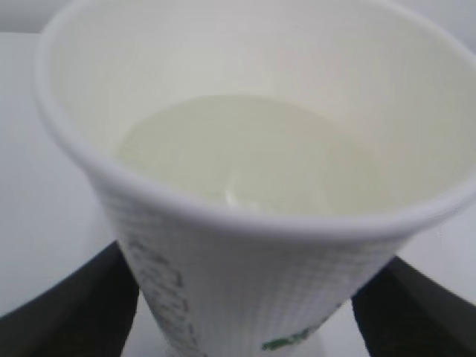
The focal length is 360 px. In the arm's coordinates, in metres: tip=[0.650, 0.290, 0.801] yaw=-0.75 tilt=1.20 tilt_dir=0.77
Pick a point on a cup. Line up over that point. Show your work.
Cup: at (374, 85)
Going straight down, the gripper lands at: (233, 327)
Error right in the image ≈ 0.028 m
Error up in the image ≈ 0.025 m
Image right, in the arm's axes = (cos(yaw), sin(yaw)) = (cos(-0.75), sin(-0.75)) = (0.732, -0.682)
Image up, in the arm's axes = (-sin(yaw), cos(yaw)) = (0.682, 0.732)
Move = error right × image right + error up × image up = 0.028 × (0.732, -0.682) + 0.025 × (0.682, 0.732) = (0.038, -0.001) m
Goal = tip + move = (0.650, 0.290) + (0.038, -0.001) = (0.688, 0.289) m
Length of the move = √(0.038² + (-0.001)²) = 0.038 m
Lined up already (within 0.02 m)? 0.038 ≥ 0.02, so no
